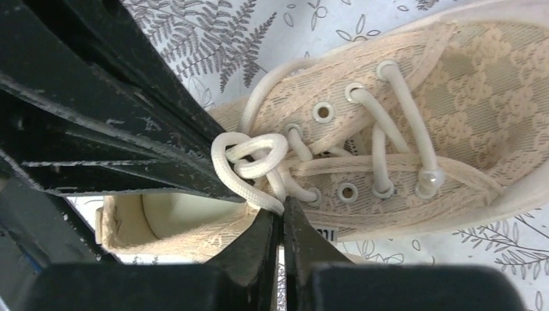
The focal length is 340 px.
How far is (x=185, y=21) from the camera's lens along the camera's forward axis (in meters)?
0.240

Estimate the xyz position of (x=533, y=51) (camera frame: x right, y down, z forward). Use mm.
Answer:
(94, -38, 119)

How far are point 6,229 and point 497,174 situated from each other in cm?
39.5

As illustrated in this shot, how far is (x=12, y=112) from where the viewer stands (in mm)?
102

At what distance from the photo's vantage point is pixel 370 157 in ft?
0.449

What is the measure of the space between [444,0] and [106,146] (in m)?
0.177

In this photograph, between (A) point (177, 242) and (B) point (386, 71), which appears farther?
(A) point (177, 242)

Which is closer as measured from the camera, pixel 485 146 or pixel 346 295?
pixel 346 295

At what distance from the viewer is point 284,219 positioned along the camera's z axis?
0.388 feet

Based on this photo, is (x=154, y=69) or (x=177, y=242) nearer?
(x=154, y=69)

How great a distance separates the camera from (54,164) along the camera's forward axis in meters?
0.116

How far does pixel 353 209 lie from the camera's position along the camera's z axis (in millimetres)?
140

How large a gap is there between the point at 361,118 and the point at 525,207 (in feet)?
0.237

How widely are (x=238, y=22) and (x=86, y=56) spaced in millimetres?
142

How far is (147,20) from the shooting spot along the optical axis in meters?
0.253

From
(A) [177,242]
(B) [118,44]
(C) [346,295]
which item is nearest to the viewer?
(C) [346,295]

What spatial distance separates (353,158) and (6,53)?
0.114 meters

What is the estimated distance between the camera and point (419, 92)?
14.3 centimetres

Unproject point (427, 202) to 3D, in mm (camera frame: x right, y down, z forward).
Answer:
(62, 19, 134)

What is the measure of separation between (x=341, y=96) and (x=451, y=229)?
0.072 m

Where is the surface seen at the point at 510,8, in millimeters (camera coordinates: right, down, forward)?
(87, -54, 122)

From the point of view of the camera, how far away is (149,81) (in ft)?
0.356

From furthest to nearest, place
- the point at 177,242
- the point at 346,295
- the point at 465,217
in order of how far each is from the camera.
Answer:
the point at 177,242, the point at 465,217, the point at 346,295
